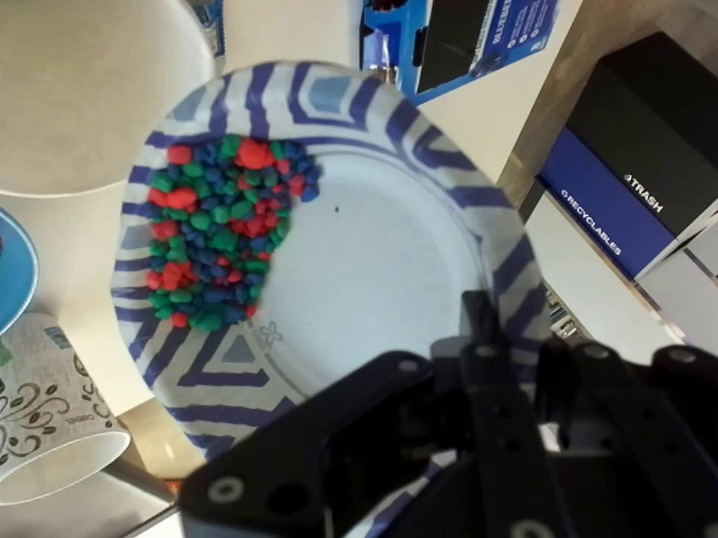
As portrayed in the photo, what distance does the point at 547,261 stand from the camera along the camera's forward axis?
3142mm

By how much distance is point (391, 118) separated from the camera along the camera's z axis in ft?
0.481

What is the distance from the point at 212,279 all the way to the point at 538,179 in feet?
9.523

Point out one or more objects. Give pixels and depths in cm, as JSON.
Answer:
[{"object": "whitish patterned bowl", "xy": [372, 255], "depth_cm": 20.1}]

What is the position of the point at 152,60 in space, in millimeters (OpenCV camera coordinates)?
(-77, -78, 211)

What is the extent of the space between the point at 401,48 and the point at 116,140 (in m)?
0.193

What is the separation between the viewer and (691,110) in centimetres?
211.8

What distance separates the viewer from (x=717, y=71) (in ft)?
10.328

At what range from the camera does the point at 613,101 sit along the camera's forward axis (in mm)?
2252

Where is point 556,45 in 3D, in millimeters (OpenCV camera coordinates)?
(189, -213, 514)

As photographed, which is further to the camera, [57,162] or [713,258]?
[713,258]

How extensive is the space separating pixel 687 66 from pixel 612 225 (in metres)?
0.740

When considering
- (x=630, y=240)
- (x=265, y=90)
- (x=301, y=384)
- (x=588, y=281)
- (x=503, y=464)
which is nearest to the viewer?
(x=503, y=464)

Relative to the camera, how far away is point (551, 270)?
3150 millimetres

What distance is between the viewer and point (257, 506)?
8.4 cm

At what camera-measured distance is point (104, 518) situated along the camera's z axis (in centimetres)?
174.2

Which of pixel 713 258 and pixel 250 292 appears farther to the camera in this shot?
pixel 713 258

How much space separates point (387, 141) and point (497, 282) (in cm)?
5.0
